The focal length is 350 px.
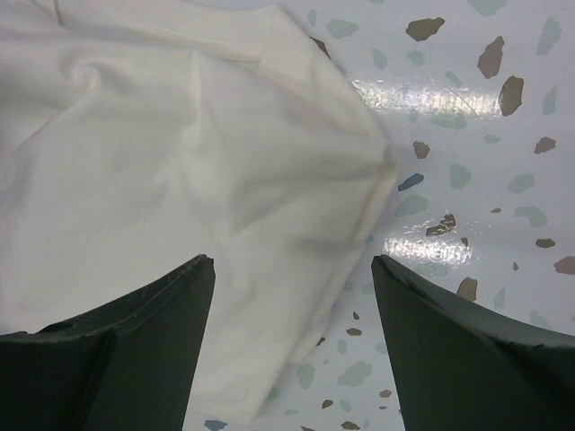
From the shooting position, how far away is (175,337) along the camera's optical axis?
0.104m

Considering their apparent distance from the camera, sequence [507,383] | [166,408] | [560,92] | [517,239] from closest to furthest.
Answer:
[507,383] → [166,408] → [560,92] → [517,239]

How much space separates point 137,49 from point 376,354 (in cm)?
24.6

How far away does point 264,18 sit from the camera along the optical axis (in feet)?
0.662

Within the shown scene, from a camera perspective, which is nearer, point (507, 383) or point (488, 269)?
point (507, 383)

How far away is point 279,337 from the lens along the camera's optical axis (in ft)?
0.776

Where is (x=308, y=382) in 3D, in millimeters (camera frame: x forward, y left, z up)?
(259, -10, -118)

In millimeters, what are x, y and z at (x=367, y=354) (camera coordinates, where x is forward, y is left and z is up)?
(246, -51, -93)

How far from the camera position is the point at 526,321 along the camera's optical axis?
0.223 meters

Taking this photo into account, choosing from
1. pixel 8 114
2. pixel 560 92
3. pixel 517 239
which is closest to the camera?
pixel 560 92

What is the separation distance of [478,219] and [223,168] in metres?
0.161

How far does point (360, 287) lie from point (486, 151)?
0.369ft

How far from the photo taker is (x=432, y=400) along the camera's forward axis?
0.087 m

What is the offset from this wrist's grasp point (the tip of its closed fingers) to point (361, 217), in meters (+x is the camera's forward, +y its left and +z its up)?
(0.073, -0.043, 0.020)

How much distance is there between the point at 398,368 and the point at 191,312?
7.1 cm

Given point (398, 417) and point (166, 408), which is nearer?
point (166, 408)

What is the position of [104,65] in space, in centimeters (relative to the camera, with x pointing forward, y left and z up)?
(20.2, 11.0, 9.0)

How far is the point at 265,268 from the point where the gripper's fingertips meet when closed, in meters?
0.093

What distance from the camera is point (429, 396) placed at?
88 millimetres

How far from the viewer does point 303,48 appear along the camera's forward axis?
0.202 metres

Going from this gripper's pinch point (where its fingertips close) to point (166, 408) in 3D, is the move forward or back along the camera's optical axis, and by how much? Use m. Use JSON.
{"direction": "back", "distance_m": 0.052}

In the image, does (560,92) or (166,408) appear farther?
(560,92)

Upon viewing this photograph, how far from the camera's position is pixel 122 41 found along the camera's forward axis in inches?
8.48

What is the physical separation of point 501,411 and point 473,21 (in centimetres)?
19.8

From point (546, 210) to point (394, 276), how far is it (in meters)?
0.145

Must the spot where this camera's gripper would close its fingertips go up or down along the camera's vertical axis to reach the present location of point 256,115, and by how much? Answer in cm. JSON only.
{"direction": "up", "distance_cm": 8.3}

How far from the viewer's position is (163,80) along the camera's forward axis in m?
0.215
